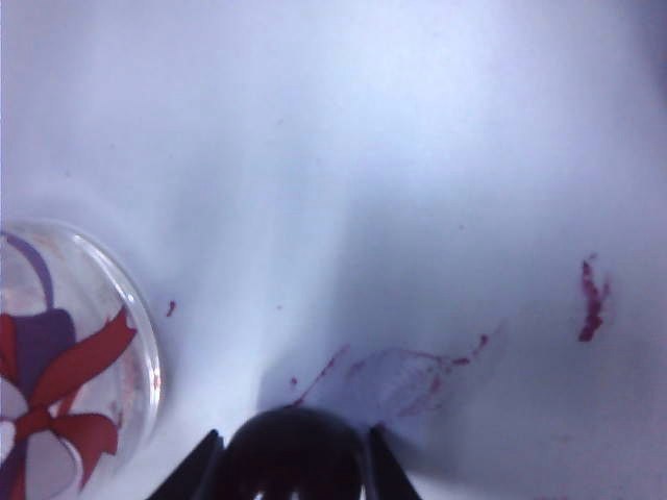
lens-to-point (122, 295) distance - 11.4 centimeters
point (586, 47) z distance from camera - 8.5 centimeters
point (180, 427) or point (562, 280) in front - point (562, 280)
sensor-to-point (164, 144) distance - 11.1 centimeters
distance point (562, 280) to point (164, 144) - 9.1 centimeters
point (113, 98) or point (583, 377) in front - point (583, 377)
